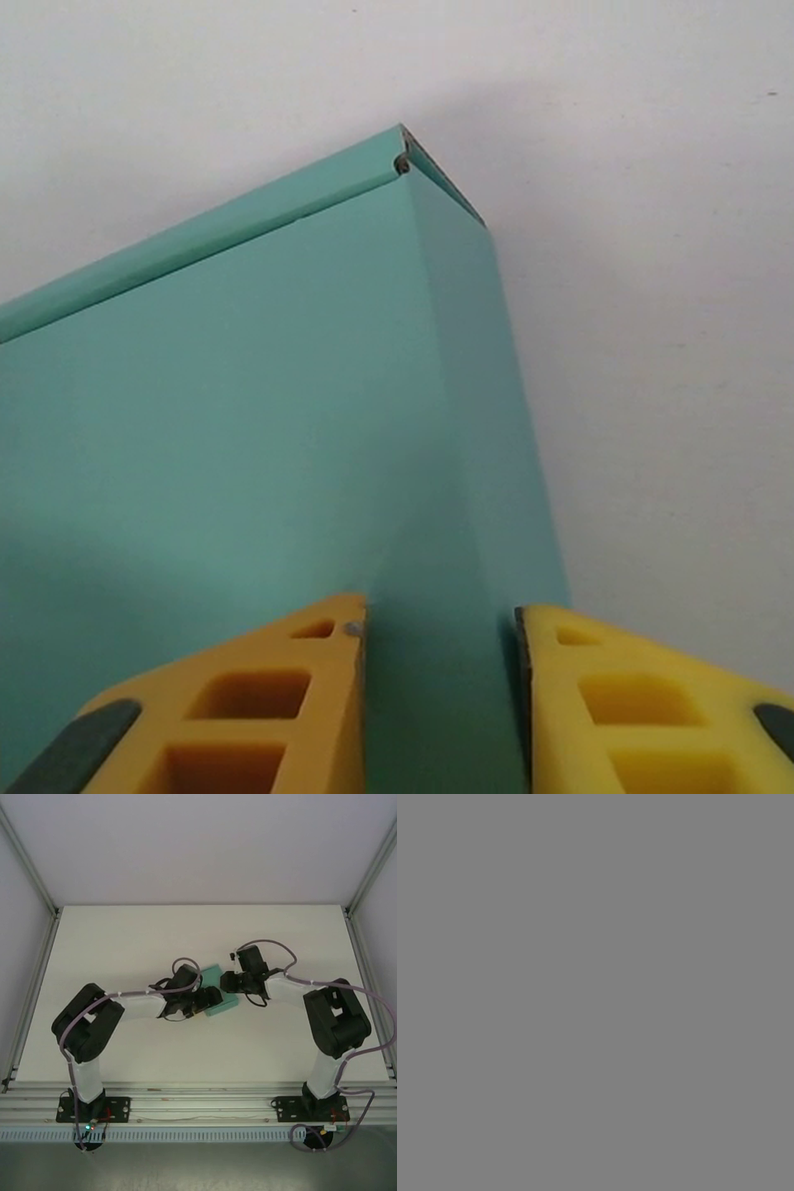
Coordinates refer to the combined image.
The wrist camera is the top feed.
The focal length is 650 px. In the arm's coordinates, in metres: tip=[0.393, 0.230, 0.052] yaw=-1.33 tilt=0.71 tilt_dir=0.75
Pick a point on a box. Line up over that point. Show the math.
Box: at (230, 464)
Spot straight below the gripper: (456, 641)
Gap right in the picture: about -0.039 m
Gap up in the picture: about 0.026 m
Picture right, in the arm's axes = (cos(yaw), sin(yaw)) = (cos(-1.33), sin(-1.33)) = (0.238, -0.971)
Picture up, in the arm's axes = (-sin(yaw), cos(yaw)) = (0.971, 0.238)
Move = gap right * picture right + gap up * picture up = -0.039 * (0.238, -0.971) + 0.026 * (0.971, 0.238) = (0.016, 0.044) m
New position = tip + move = (0.393, 0.230) + (0.016, 0.044) = (0.409, 0.274) m
Distance to move = sqrt(0.016^2 + 0.044^2) = 0.047 m
Lined up already (within 0.02 m)? 0.047 >= 0.02, so no
